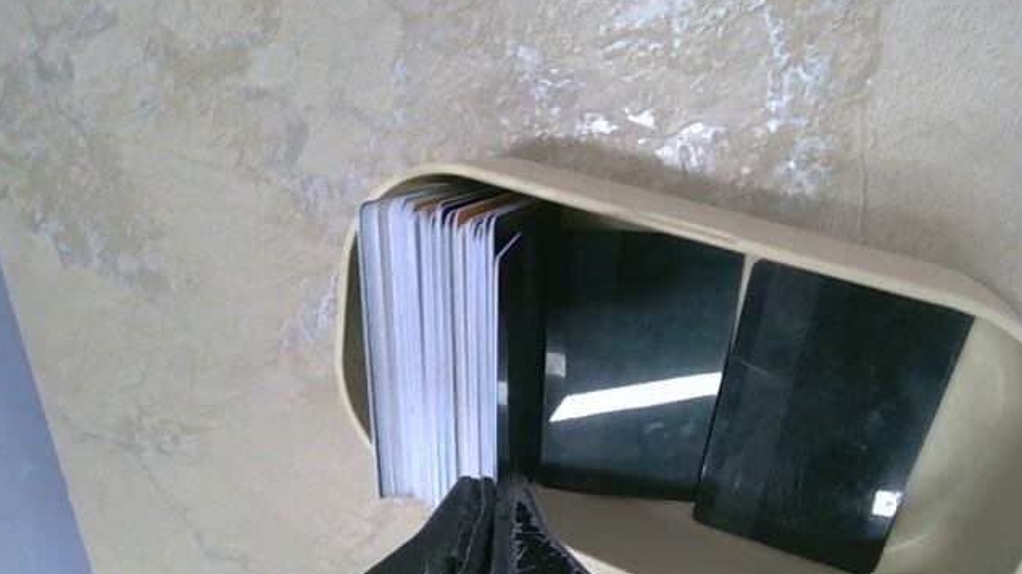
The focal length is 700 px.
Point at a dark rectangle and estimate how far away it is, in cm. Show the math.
Location: (842, 358)
Opposite edges: (721, 389), (921, 447)
Apparent size = sqrt((921 - 721)^2 + (447 - 389)^2) = 208 px
Physical size ≈ 5.6 cm
Distance from the camera = focal length * physical size / apparent size = 700 * 5.6 / 208 = 18.8 cm
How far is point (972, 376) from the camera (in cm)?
17.8
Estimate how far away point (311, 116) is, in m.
0.242
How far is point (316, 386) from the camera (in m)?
0.284
